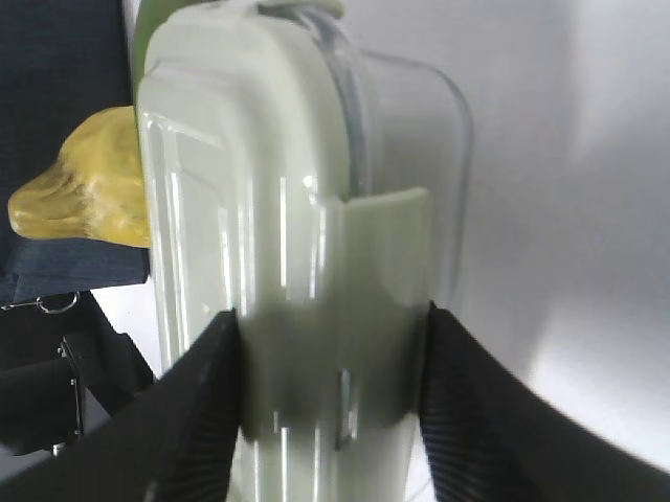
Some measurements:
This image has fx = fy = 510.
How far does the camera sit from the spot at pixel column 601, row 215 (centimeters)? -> 11.1 cm
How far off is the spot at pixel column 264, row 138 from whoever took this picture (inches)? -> 3.6 in
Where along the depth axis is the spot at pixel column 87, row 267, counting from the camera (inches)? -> 14.3 in
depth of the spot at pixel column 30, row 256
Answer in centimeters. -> 34.2 cm
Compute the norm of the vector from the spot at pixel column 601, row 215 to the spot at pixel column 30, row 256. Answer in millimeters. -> 347 mm
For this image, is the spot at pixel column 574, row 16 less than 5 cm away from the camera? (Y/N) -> N
